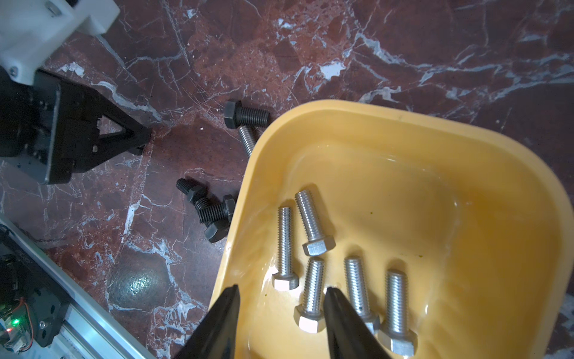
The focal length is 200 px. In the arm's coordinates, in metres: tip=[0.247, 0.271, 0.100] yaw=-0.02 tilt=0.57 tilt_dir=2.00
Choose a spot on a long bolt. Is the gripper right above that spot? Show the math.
Long bolt: at (246, 132)
Going straight down, the gripper lands at: (304, 253)
Gap right in the image ≈ -0.058 m
Gap up in the image ≈ 0.097 m
Image right, in the arm's axes = (cos(yaw), sin(yaw)) = (cos(-0.02), sin(-0.02)) = (1.000, -0.020)
Image up, in the arm's axes = (-sin(yaw), cos(yaw)) = (0.020, 1.000)
Move = gap right × image right + gap up × image up = -0.058 × (1.000, -0.020) + 0.097 × (0.020, 1.000) = (-0.056, 0.098) m
Target = tip + move = (0.247, 0.271) + (-0.056, 0.098) = (0.191, 0.369) m
Length of the move = √((-0.056)² + 0.098²) = 0.113 m
Lined up (within 0.02 m)? 0.113 ≥ 0.02, so no
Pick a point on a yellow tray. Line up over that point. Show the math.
Yellow tray: at (437, 198)
Going straight down, the gripper lands at: (304, 253)
Gap right in the image ≈ 0.100 m
Gap up in the image ≈ 0.041 m
Image right, in the arm's axes = (cos(yaw), sin(yaw)) = (cos(-0.02), sin(-0.02)) = (1.000, -0.020)
Image up, in the arm's axes = (-sin(yaw), cos(yaw)) = (0.020, 1.000)
Move = gap right × image right + gap up × image up = 0.100 × (1.000, -0.020) + 0.041 × (0.020, 1.000) = (0.101, 0.039) m
Target = tip + move = (0.247, 0.271) + (0.101, 0.039) = (0.348, 0.310) m
Length of the move = √(0.101² + 0.039²) = 0.108 m
Lined up to begin with (within 0.02 m)? 0.108 ≥ 0.02, so no
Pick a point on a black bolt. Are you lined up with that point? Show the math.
Black bolt: at (238, 115)
Going straight down, the gripper lands at: (304, 253)
Gap right in the image ≈ -0.062 m
Gap up in the image ≈ 0.111 m
Image right, in the arm's axes = (cos(yaw), sin(yaw)) = (cos(-0.02), sin(-0.02)) = (1.000, -0.020)
Image up, in the arm's axes = (-sin(yaw), cos(yaw)) = (0.020, 1.000)
Move = gap right × image right + gap up × image up = -0.062 × (1.000, -0.020) + 0.111 × (0.020, 1.000) = (-0.060, 0.112) m
Target = tip + move = (0.247, 0.271) + (-0.060, 0.112) = (0.187, 0.383) m
Length of the move = √((-0.060)² + 0.112²) = 0.127 m
Lined up (within 0.02 m)? 0.127 ≥ 0.02, so no
